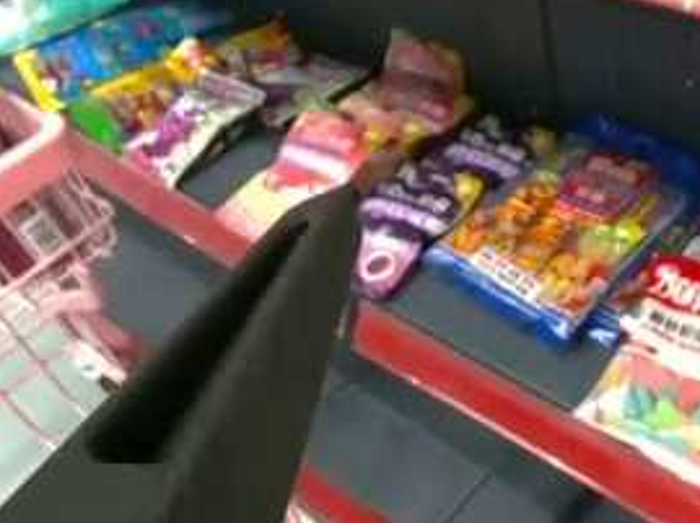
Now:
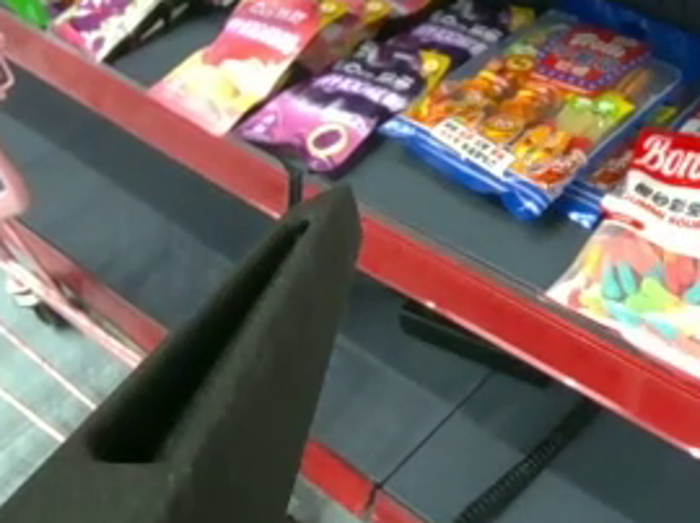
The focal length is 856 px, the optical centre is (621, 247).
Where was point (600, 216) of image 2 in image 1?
[618, 337]
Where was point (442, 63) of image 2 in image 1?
[474, 187]
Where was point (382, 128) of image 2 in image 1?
[426, 255]
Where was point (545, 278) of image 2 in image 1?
[573, 397]
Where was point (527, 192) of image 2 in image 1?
[555, 319]
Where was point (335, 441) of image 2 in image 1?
[381, 505]
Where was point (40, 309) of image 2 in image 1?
[103, 380]
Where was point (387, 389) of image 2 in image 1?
[426, 456]
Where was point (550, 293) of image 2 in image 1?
[578, 412]
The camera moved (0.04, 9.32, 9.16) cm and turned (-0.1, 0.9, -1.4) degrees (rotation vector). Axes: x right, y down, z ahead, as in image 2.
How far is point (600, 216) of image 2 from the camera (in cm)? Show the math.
Match in image 1: (618, 337)
Lens distortion: small
Without the rotation = (618, 337) rotated by (0.1, -0.9, 1.4) degrees = (602, 335)
Disparity in y = 335 - 216 = 119 px
Pixels from centre = 335 - 247 = 88 px
Depth = (focal length × move down - pixels from centre × move ahead) / disparity = (856 × 9.32 - 88 × 9.16) / 119 = (7977.92 - 806.08) / 119 = 7171.84 / 119 = 60.3 cm
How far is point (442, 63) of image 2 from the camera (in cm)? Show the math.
Match in image 1: (474, 187)
Lens distortion: small
Without the rotation = (474, 187) rotated by (0.1, -0.9, 1.4) degrees = (462, 182)
Disparity in y = 182 - 63 = 119 px
Pixels from centre = 182 - 247 = -65 px
Depth = (focal length × move down - pixels from centre × move ahead) / disparity = (856 × 9.32 - (-65) × 9.16) / 119 = (7977.92 - (-595.4)) / 119 = 8573.32 / 119 = 72.0 cm
